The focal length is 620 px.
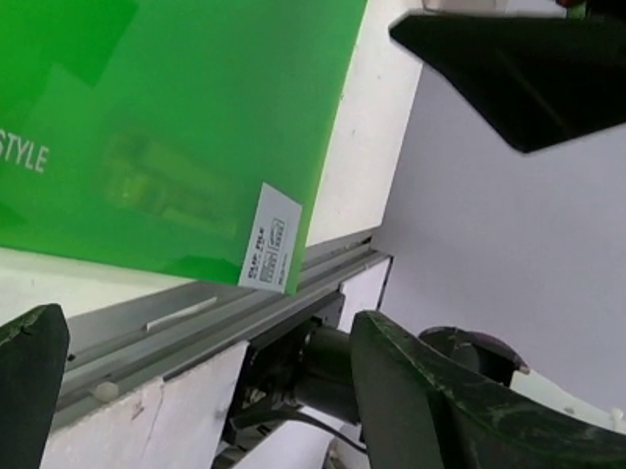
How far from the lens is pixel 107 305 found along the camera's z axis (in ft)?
0.733

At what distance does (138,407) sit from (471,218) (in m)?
0.513

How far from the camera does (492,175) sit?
0.686 meters

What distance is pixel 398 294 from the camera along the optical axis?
741 mm

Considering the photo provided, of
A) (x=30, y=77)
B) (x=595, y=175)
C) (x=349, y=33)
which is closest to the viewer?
(x=30, y=77)

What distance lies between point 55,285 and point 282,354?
253 millimetres

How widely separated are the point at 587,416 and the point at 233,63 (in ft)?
1.015

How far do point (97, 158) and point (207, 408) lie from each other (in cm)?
19.7

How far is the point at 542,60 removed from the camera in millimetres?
230

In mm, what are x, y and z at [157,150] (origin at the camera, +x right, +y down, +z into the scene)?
(-55, -30, 215)

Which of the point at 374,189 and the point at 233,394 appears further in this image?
the point at 374,189

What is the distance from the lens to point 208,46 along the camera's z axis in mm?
233

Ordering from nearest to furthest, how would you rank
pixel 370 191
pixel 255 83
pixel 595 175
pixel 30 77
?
pixel 30 77
pixel 255 83
pixel 370 191
pixel 595 175

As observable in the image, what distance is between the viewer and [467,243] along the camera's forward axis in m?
0.706

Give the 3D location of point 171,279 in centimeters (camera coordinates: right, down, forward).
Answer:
(-6.3, 2.0, 26.8)

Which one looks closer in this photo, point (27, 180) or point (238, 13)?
point (27, 180)

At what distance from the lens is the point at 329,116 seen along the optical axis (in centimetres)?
38.4

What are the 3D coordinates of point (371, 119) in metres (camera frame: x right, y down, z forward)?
(0.045, -0.091, 0.503)

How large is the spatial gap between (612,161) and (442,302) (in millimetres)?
223

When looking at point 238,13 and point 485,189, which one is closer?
point 238,13

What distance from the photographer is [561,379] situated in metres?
0.697

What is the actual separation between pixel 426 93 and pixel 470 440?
0.644m

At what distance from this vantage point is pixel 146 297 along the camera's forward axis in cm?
26.4
